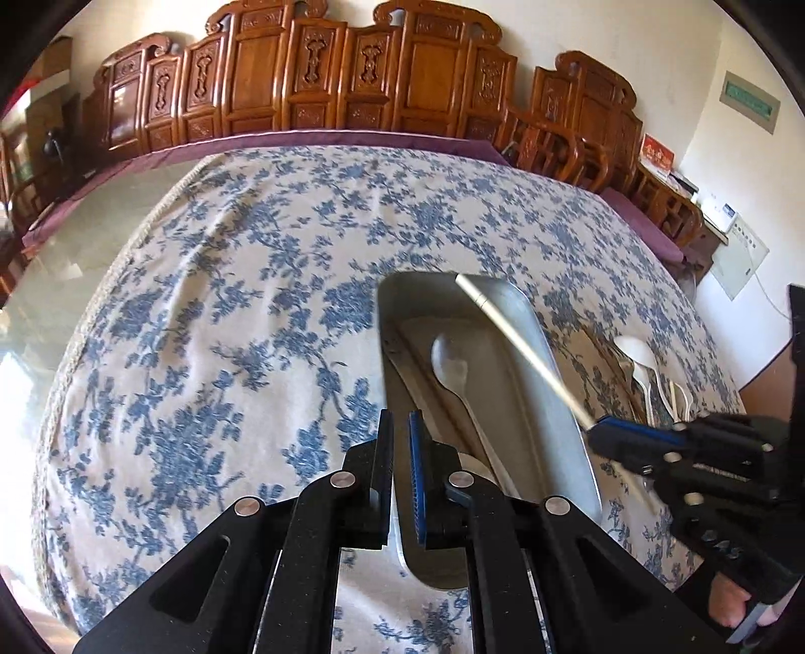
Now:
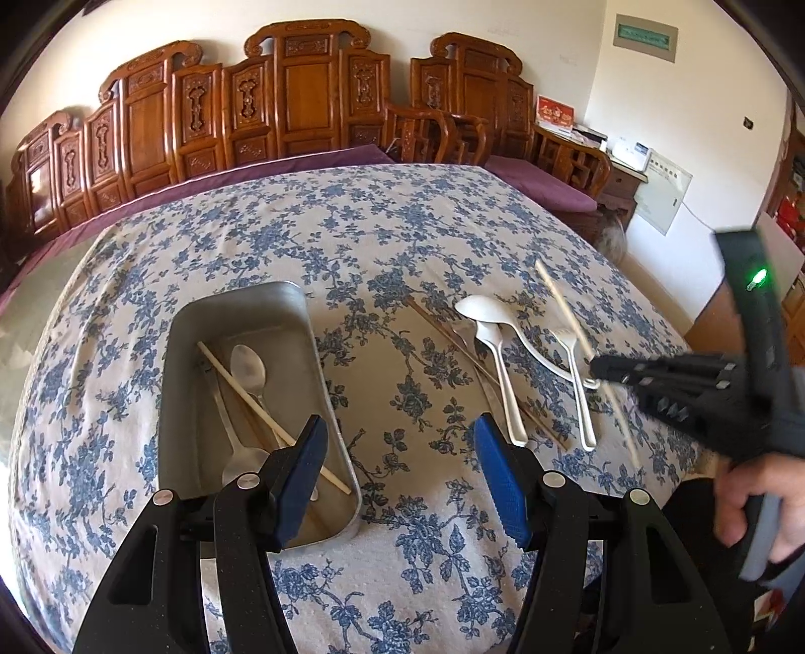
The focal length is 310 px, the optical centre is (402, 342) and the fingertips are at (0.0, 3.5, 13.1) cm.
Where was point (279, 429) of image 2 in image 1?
[486, 441]
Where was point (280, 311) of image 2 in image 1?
[475, 306]
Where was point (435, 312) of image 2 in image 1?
[602, 344]
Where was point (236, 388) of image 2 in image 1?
[440, 384]
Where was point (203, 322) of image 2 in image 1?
[396, 296]
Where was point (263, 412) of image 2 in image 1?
[474, 419]
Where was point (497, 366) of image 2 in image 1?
[646, 406]
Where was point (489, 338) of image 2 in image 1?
[642, 379]
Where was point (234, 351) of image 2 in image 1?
[437, 340]
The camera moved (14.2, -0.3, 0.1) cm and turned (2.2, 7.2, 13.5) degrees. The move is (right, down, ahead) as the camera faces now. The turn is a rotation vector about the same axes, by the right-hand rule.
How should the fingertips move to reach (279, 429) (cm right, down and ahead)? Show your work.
In image 1: (486, 441)
Lens distortion: too large to triangulate
Depth: about 21.1 cm
Right of the camera: about -9.1 cm
Down from the camera: about 6.5 cm
Offset = (right, down, depth) - fingertips = (-9.1, 6.5, 21.1) - (0.0, 3.5, 13.1) = (-9.1, 3.0, 8.0) cm
Between the fingers? no
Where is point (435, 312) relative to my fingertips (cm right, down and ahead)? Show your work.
In image 1: (602, 344)
Lens distortion: too large to triangulate
Depth: about 32.2 cm
Right of the camera = (x - centre x) * depth / focal length = (435 - 402) * 32.2 / 310 = 3.4 cm
Down from the camera = (y - centre y) * depth / focal length = (312 - 342) * 32.2 / 310 = -3.1 cm
Offset = (right, down, depth) - fingertips = (3.4, -3.1, 32.2) - (0.0, 3.5, 13.1) = (3.4, -6.6, 19.1) cm
Between the fingers? no
